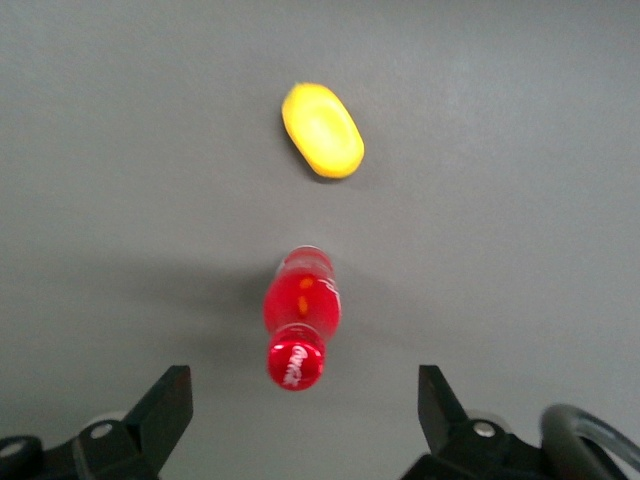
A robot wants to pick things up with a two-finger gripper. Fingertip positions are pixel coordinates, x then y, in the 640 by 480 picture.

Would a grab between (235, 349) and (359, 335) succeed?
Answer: Yes

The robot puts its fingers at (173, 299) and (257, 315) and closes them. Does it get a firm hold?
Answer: No

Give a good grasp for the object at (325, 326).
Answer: [[254, 331], [336, 341]]

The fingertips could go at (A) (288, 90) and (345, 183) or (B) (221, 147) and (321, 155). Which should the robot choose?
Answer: A

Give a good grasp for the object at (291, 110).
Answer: [[287, 158], [356, 111]]

